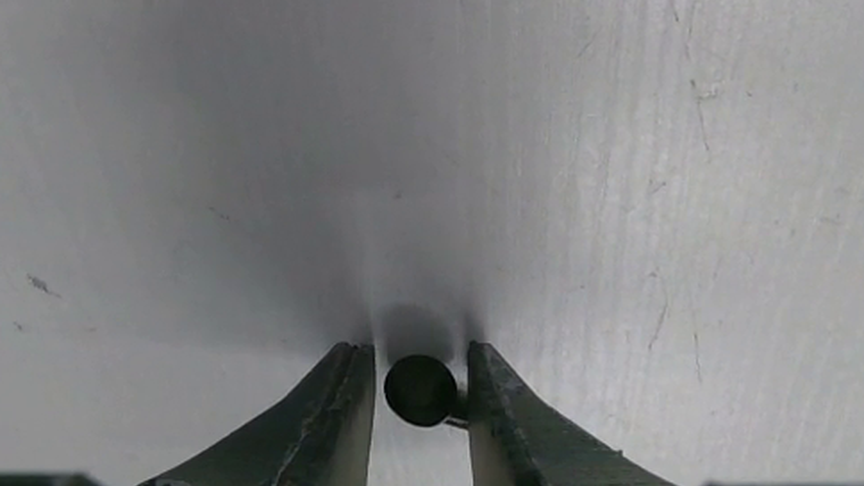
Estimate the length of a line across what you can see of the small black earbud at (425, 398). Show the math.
Physical size: about 1.6 cm
Edge pixels: (425, 356), (425, 427)
Size in the image = 427 - 356 = 71 px
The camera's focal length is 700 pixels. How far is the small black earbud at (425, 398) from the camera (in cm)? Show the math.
Depth = focal length * physical size / size in the image = 700 * 1.6 / 71 = 15.8 cm
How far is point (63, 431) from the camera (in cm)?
16.9
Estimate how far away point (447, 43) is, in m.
0.12
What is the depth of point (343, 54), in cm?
11.7
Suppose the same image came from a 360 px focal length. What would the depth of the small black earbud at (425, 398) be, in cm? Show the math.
Depth = focal length * physical size / size in the image = 360 * 1.6 / 71 = 8.1 cm
